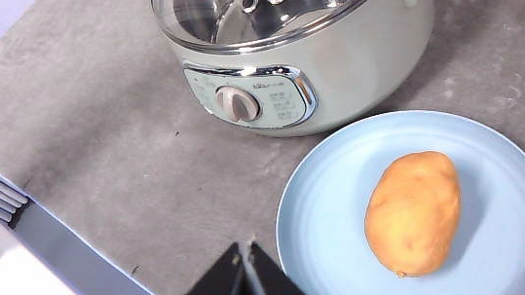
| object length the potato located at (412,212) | 8.8 cm. |
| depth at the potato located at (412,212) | 29.7 cm. |
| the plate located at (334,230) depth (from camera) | 37.0 cm. |
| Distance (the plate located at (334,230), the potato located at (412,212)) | 8.5 cm. |
